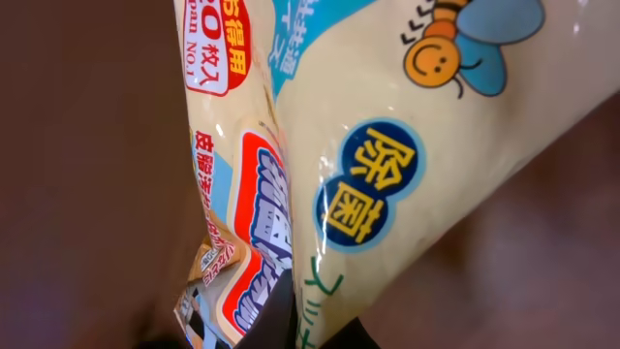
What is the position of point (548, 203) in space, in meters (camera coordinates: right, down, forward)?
(0.165, 0.020, 0.213)

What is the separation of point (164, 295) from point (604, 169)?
0.57 metres

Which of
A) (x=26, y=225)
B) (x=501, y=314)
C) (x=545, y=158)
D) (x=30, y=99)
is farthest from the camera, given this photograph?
(x=26, y=225)

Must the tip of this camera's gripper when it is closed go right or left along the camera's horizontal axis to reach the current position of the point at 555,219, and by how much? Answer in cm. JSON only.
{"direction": "right", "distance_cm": 16.9}

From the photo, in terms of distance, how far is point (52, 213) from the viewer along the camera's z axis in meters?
0.34

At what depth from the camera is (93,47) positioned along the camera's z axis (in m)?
0.30

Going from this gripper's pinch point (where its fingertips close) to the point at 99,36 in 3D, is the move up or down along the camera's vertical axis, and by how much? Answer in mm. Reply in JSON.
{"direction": "up", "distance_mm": 166}

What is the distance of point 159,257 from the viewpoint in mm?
478

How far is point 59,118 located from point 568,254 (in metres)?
0.44

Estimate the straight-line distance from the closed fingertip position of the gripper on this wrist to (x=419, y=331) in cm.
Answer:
22.8

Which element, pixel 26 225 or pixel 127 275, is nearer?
pixel 26 225

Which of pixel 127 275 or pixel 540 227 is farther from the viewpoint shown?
pixel 127 275

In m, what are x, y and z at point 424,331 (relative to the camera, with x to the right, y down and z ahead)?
(0.101, 0.136, 0.269)

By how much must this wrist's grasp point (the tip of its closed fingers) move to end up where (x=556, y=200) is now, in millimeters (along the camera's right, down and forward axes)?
(169, -17, 116)

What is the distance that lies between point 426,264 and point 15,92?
386 mm

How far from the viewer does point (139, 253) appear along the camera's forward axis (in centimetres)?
44.3

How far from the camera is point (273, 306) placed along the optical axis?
0.228 feet

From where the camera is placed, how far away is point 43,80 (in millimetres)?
284

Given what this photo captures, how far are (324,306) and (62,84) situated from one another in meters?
0.35

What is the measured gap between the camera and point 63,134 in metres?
0.31

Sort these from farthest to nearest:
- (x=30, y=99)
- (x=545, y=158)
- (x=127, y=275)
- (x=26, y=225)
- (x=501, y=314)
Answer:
1. (x=127, y=275)
2. (x=26, y=225)
3. (x=30, y=99)
4. (x=501, y=314)
5. (x=545, y=158)

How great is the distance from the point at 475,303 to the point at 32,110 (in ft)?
1.37

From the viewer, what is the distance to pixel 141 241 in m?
0.44

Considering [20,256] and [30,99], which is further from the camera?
[20,256]

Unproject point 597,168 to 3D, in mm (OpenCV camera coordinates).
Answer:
(184, -3, 197)

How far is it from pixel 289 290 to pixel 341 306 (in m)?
0.01

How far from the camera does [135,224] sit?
1.355ft
